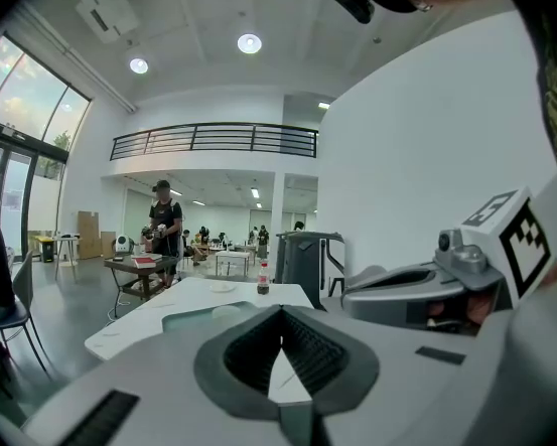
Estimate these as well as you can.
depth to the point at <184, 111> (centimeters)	337.7
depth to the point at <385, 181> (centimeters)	126.1
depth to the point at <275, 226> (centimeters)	316.5
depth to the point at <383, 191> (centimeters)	128.9
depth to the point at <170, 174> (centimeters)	354.6
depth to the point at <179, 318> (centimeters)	41.1
